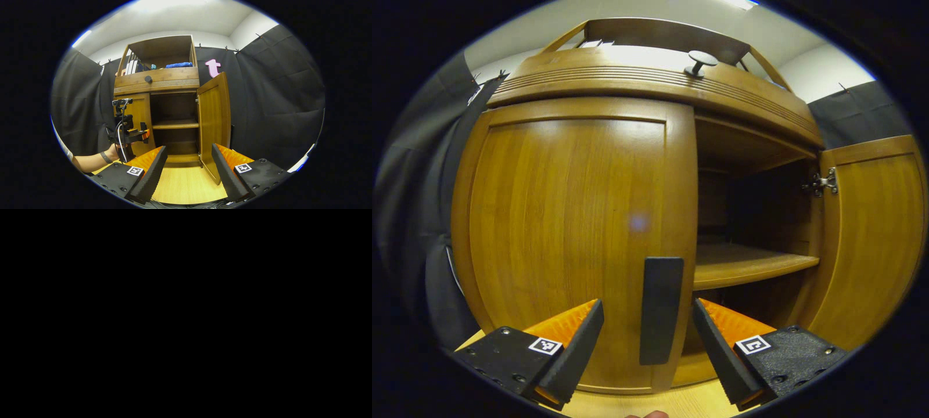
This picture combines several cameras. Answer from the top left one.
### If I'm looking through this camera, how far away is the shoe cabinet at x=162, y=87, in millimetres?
538 mm

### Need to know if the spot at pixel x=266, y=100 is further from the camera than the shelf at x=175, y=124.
yep

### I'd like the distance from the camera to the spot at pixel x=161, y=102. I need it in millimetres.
967 mm

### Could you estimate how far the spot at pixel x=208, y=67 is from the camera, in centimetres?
114.2 cm

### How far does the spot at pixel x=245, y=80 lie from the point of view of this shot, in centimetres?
113.5 cm

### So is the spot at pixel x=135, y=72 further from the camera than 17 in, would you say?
yep

